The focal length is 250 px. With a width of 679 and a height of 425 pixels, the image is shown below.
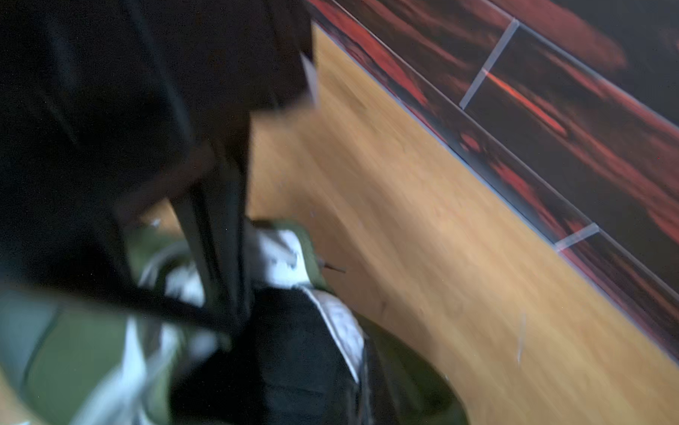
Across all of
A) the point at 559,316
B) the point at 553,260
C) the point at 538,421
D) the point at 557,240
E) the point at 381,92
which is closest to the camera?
the point at 538,421

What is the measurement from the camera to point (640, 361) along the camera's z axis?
259 mm

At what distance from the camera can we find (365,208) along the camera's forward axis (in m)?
0.274

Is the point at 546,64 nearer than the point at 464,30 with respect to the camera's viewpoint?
Yes

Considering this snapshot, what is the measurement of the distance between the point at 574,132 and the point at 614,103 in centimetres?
3.9

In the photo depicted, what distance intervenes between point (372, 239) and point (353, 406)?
0.190 meters

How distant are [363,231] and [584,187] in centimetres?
27.3

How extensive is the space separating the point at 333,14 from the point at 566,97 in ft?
1.292

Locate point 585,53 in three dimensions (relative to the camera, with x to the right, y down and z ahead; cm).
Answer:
(25.0, -15.0, 24.6)

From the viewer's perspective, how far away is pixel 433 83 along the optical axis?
1.234 ft

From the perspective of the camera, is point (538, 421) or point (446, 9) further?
point (446, 9)

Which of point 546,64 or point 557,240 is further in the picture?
point 557,240

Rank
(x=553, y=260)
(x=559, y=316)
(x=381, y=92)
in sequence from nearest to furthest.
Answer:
(x=559, y=316) < (x=553, y=260) < (x=381, y=92)

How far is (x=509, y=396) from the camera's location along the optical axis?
8.04 inches

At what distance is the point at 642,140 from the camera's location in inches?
9.46

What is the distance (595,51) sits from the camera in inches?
9.47

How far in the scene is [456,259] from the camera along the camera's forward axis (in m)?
0.268

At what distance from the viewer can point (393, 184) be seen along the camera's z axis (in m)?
0.307

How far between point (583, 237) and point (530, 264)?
0.295 ft

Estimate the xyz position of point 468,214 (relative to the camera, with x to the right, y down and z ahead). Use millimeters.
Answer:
(163, 3, 312)

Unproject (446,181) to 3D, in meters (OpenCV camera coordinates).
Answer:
(0.146, -0.039, 0.336)

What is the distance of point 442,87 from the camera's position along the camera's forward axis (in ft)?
1.209

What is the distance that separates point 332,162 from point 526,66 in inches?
9.80
